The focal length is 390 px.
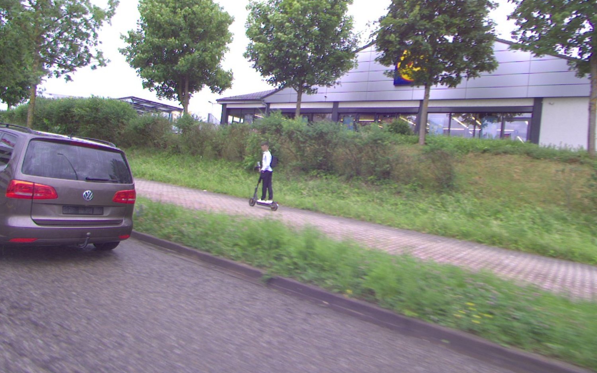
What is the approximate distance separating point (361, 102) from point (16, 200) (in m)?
24.1

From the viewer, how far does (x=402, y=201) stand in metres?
13.9

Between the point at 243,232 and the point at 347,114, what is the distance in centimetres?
2202

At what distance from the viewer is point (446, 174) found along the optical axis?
44.4 feet

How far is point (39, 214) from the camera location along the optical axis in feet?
14.5

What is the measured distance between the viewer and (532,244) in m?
9.53

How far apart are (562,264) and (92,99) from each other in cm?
2760

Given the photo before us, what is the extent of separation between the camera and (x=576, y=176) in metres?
13.4

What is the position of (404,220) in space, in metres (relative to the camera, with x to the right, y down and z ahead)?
(3.22, 0.98, 11.68)

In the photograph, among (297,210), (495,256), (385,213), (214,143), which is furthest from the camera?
(214,143)

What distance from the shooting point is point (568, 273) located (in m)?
7.38

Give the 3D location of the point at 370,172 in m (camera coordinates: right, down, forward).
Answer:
(2.92, -0.55, 15.62)

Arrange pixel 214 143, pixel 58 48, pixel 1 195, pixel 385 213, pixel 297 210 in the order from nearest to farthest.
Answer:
pixel 1 195 < pixel 385 213 < pixel 297 210 < pixel 58 48 < pixel 214 143

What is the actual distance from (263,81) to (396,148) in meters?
9.09

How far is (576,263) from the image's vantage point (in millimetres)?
8563

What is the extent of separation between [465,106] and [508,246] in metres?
14.8

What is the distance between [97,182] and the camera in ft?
18.5

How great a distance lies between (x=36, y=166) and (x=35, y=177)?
0.22m

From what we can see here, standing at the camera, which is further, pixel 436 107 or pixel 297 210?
pixel 436 107

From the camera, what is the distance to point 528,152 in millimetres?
15459

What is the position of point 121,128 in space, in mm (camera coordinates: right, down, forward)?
(-11421, -3602, 26327)

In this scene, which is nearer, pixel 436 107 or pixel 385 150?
pixel 385 150

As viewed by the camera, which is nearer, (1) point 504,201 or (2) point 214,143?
(1) point 504,201
